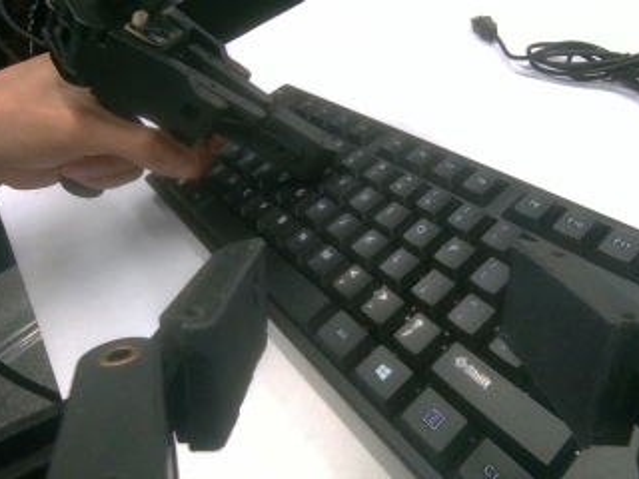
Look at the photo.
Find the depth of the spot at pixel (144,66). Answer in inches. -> ~7.6 inches.
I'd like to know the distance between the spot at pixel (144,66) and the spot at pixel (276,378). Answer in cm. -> ~14.6 centimetres.
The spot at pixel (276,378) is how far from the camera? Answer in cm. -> ~18.7 centimetres.
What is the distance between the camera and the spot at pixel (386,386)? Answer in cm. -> ~15.0 centimetres.
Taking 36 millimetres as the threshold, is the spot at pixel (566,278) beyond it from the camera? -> Yes.
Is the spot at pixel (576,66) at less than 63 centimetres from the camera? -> Yes.
